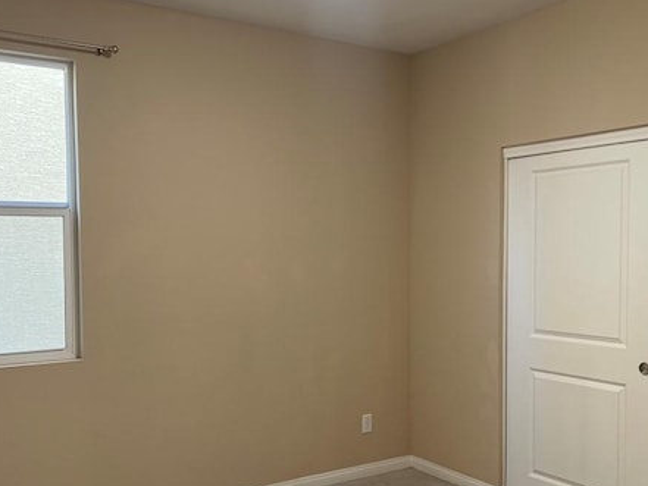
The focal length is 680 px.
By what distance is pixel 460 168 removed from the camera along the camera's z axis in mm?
4214

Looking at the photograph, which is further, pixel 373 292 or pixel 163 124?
pixel 373 292

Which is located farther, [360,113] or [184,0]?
[360,113]

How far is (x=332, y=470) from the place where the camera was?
4233 mm

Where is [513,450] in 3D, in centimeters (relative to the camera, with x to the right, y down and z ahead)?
(109, 119, 389)

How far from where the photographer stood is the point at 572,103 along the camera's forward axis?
3.58 m

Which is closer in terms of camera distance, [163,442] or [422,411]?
[163,442]

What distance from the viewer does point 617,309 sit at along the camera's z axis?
339 centimetres

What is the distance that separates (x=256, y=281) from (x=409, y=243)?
46.3 inches

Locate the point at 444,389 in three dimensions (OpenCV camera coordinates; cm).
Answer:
(76, 93, 431)

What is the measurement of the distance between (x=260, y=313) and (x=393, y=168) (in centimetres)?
133

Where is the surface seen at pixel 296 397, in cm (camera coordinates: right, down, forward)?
(-17, 93, 407)

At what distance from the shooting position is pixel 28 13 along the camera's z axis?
3256mm

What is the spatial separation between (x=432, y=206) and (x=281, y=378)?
1.46 metres

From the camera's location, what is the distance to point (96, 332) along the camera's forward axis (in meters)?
3.41

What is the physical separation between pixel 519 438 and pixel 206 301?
76.1 inches

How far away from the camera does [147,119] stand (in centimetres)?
358

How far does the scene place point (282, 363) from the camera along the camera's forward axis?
4022 mm

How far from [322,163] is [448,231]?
893 mm

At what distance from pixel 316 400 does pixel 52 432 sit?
5.11 ft

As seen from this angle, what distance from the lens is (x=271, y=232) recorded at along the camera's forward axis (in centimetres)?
398
